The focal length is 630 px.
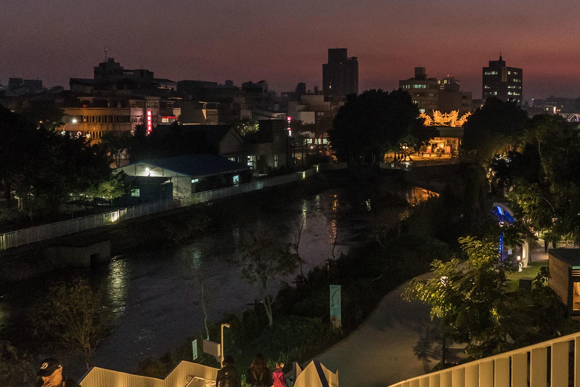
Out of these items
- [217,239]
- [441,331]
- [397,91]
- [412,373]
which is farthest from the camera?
[397,91]

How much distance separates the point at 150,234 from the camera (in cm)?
3730

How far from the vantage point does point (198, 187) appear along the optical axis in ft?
158

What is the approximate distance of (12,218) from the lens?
1266 inches

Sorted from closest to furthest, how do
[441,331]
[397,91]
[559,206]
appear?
[441,331]
[559,206]
[397,91]

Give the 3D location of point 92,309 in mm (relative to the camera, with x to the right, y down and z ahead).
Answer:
(-4901, 2897, 16632)

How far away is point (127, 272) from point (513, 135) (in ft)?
135

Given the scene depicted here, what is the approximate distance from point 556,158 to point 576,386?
69.0 ft

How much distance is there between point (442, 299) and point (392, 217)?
34.6 m

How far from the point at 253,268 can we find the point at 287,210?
92.1 ft

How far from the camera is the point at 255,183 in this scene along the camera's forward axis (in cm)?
5093

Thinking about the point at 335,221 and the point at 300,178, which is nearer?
the point at 335,221

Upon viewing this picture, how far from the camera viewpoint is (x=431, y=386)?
343 centimetres

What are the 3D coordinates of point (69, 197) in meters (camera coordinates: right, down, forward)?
(-11.52, 0.22, 34.95)

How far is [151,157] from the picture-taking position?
5873 cm

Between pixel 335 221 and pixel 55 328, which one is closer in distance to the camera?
pixel 55 328

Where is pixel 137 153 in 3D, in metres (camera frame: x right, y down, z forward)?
(-13.76, -3.69, 59.96)

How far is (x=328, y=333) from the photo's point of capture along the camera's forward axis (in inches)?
710

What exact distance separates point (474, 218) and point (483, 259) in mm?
25074

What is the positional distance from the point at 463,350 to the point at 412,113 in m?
60.8

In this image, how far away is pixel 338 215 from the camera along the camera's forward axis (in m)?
48.4

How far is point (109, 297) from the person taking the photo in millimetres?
27140

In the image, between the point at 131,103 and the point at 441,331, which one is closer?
the point at 441,331
